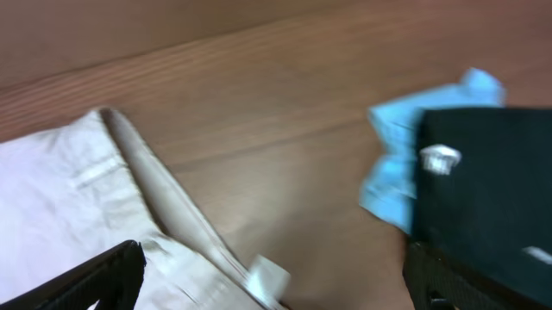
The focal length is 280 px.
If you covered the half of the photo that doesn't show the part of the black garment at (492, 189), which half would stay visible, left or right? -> right
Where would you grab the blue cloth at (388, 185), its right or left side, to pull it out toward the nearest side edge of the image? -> right
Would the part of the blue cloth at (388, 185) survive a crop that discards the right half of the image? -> no
